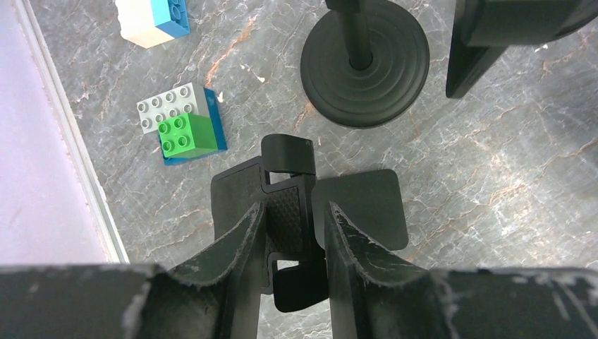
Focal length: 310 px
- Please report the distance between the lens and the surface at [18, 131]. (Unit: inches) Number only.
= 14.6
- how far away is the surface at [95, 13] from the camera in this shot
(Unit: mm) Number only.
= 350
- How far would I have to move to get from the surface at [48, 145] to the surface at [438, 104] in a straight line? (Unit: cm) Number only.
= 46.9
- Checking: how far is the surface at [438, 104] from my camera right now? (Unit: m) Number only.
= 0.261
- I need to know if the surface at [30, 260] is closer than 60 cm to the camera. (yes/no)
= yes
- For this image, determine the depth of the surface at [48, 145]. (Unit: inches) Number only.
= 15.5
